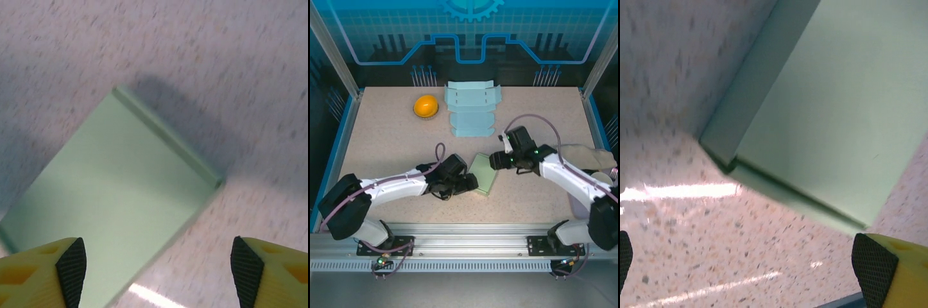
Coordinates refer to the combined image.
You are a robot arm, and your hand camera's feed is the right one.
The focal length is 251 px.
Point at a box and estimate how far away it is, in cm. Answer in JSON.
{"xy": [834, 116], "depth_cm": 10.6}
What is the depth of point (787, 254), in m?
0.179
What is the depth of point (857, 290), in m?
0.239
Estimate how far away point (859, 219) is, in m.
0.133
